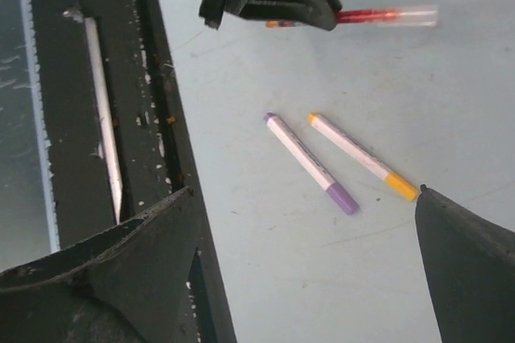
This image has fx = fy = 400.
To grasp the marker at (333, 190), the jaws have to slide right.
To be level with the marker at (333, 190), the gripper must still advance 119 mm.
